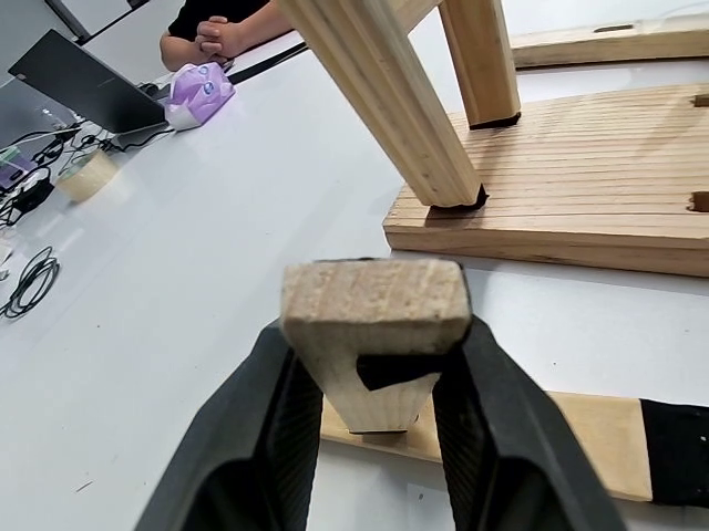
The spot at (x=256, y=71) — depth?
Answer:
721 millimetres
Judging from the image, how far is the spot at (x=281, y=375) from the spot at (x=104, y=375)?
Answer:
324 millimetres
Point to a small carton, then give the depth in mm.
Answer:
This photo doesn't show any small carton.
